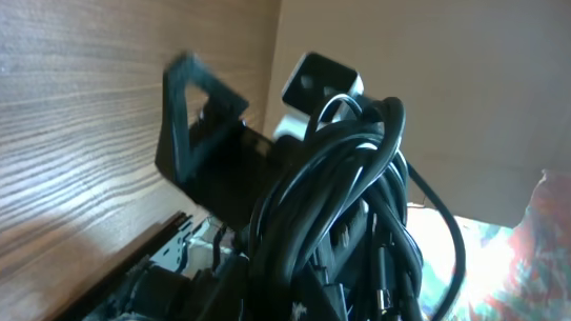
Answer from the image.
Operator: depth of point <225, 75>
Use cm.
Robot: 60.0 centimetres
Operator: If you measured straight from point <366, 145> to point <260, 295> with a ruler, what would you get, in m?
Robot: 0.057 metres
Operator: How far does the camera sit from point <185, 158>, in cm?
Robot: 19.0 centimetres
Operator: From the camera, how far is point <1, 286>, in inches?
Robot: 10.9 inches
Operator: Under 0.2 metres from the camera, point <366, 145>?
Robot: Yes
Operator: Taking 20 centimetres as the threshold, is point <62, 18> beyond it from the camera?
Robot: Yes
